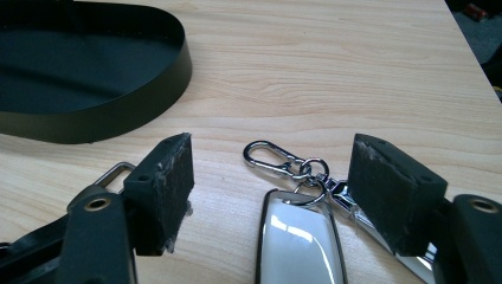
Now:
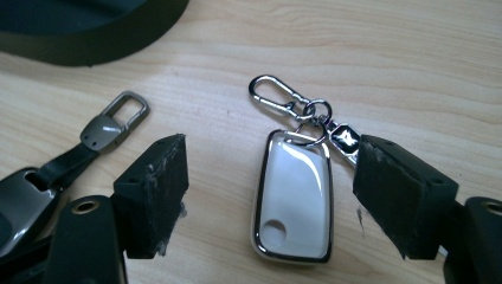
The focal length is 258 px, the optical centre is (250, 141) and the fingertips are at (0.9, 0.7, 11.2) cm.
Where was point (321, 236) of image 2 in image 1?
out of view
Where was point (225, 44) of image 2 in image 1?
[220, 117]
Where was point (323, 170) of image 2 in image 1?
[328, 230]
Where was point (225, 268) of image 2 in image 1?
out of view
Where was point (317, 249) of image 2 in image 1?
out of view
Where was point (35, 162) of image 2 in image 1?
[12, 238]
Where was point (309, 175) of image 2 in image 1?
[313, 236]
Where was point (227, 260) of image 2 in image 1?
out of view
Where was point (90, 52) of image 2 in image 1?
[92, 128]
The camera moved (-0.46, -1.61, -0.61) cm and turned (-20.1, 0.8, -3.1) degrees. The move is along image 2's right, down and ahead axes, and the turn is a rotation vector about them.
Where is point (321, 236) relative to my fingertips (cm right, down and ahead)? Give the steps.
Same point in image 1: out of view, so can't triangulate
Estimated depth ≈ 12.6 cm
Right of the camera = (x − centre x) × depth / focal length = (321 − 250) × 12.6 / 258 = 3.5 cm
Down from the camera = (y − centre y) × depth / focal length = (236 − 141) × 12.6 / 258 = 4.6 cm
From the fingertips = (right, down, depth) − fingertips = (3.5, 4.6, 12.6) − (0.9, 0.7, 11.2) = (2.6, 3.9, 1.4) cm
Between the fingers? no
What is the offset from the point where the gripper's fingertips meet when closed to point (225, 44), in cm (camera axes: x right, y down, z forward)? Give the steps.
Same point in image 1: (220, 117)
Lens distortion: small
Corrected for the turn = (220, 117) rotated by (20.1, -0.8, 3.1) degrees = (217, 16)
Disparity in y = 16 − 44 = -28 px
Pixels from centre = 16 − 141 = -125 px
Depth = (focal length × move down − pixels from centre × move ahead) / disparity = (258 × (-1.61) − (-125) × (-0.61)) / (-28) = (-415.38 − 76.25) / (-28) = -491.63 / (-28) = 17.6 cm
Right of the camera = (x − centre x) × depth / focal length = (225 − 250) × 17.6 / 258 = -1.7 cm
Down from the camera = (y − centre y) × depth / focal length = (44 − 141) × 17.6 / 258 = -6.6 cm
From the fingertips = (right, down, depth) − fingertips = (-1.7, -6.6, 17.6) − (0.9, 0.7, 11.2) = (-2.6, -7.3, 6.4) cm
Between the fingers? no
